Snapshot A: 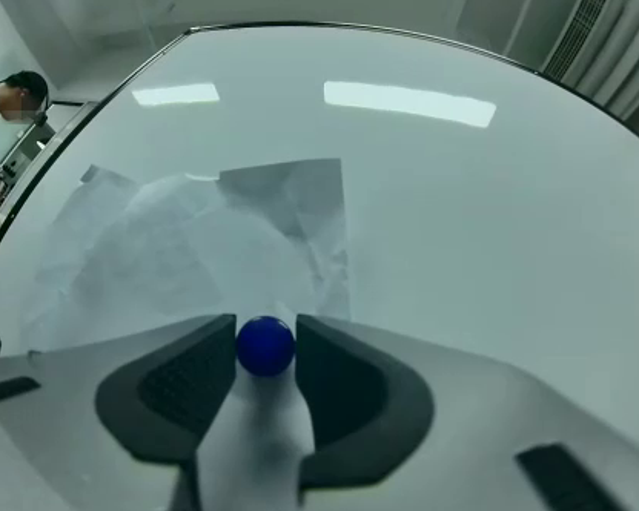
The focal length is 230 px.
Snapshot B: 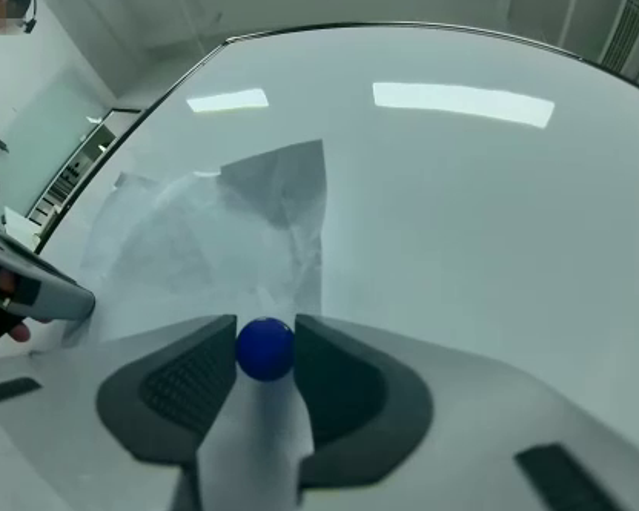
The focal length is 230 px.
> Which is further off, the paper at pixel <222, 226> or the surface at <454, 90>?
surface at <454, 90>
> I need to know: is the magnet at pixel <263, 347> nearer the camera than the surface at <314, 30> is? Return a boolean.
True
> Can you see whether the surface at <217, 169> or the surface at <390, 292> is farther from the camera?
surface at <217, 169>
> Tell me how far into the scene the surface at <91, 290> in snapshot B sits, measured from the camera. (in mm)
144
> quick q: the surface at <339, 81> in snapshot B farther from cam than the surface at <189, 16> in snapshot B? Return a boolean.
False
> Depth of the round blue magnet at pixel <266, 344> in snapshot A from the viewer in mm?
113
